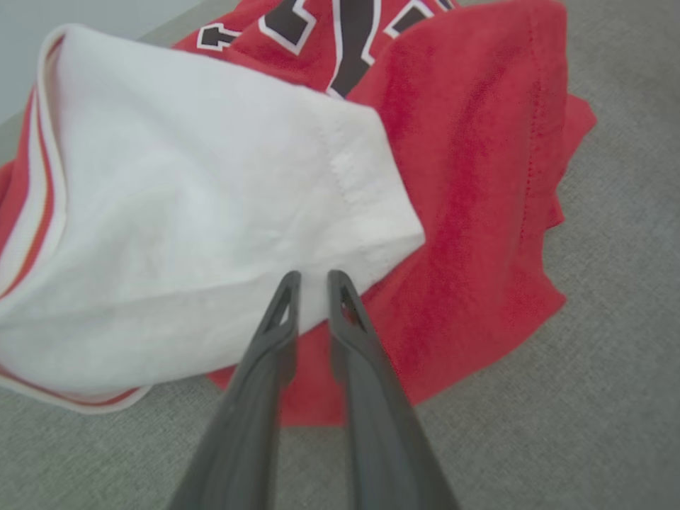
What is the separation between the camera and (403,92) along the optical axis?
0.359 feet

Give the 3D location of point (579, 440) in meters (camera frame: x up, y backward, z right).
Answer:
(-0.066, -0.129, 0.085)

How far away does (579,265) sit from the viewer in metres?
0.152

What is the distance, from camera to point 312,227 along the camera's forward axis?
10.0 cm

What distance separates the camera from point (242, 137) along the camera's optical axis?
0.317ft

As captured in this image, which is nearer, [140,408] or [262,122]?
[262,122]

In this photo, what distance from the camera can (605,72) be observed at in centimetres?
19.7

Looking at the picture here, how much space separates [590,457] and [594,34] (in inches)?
9.13

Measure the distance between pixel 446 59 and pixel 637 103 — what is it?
0.489 feet

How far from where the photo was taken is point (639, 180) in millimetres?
169

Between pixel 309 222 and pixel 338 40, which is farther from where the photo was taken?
pixel 338 40

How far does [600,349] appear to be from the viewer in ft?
0.459

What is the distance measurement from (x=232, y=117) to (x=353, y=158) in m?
0.037

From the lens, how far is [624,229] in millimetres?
159

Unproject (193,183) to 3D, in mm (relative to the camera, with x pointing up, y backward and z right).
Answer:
(21, -98, -43)

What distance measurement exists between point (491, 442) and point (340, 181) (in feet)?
0.346

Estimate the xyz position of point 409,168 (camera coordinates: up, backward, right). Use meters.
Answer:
(0.027, -0.108, 0.021)

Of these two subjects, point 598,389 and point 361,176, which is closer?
point 361,176

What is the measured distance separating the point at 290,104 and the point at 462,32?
60 mm

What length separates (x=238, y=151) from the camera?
0.096 metres
